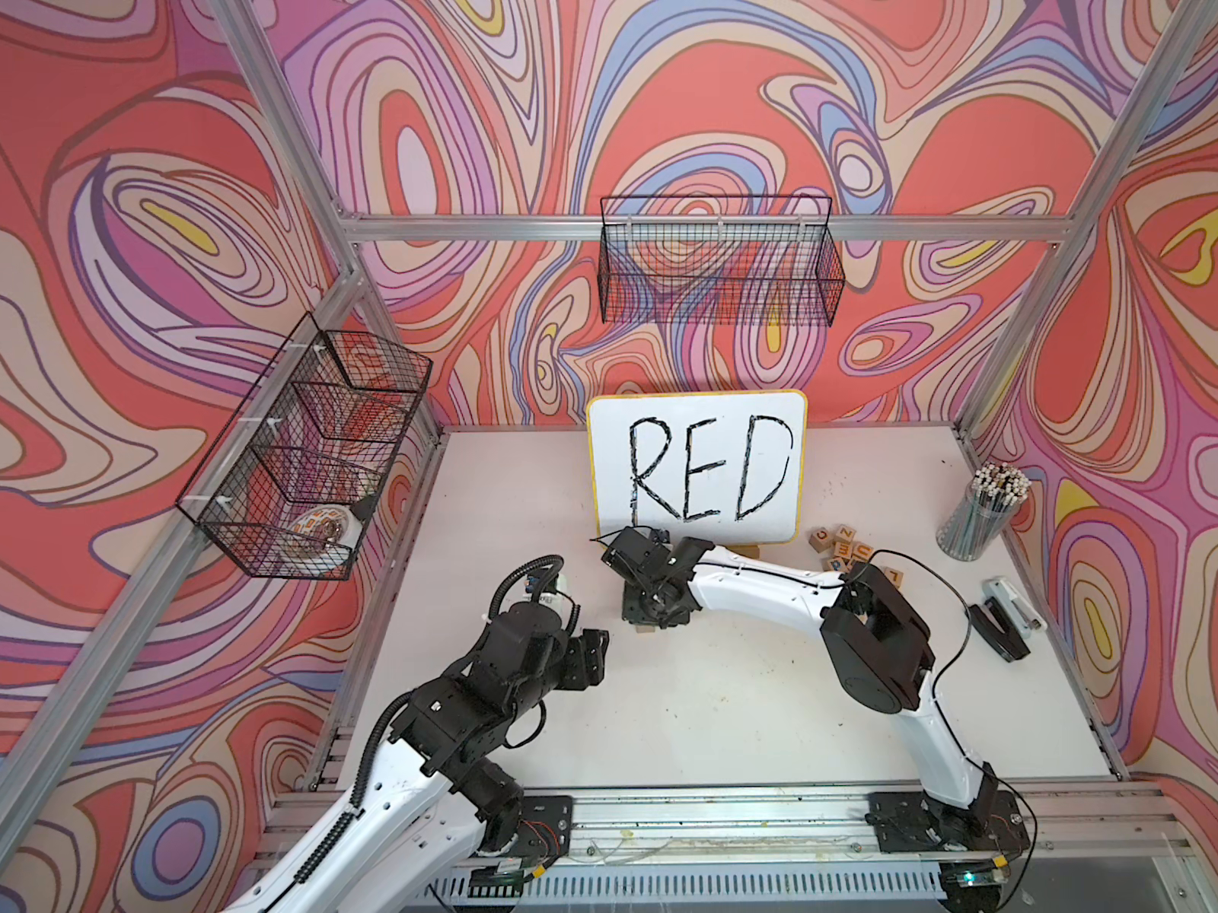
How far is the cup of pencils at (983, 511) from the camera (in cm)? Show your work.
Opposite edges: (952, 557), (1014, 465)
Real size ≈ 19.6 cm
Size in the image = sqrt((1014 - 952)^2 + (557 - 465)^2) = 111 px
Focal length ≈ 560 px
Distance = focal length * real size / size in the image = 560 * 19.6 / 111 = 98.9 cm
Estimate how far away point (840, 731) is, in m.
0.83
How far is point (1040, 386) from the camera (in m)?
1.03
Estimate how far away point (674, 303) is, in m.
1.05
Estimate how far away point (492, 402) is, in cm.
121.4
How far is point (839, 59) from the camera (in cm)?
76.7
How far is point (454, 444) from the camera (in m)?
1.22
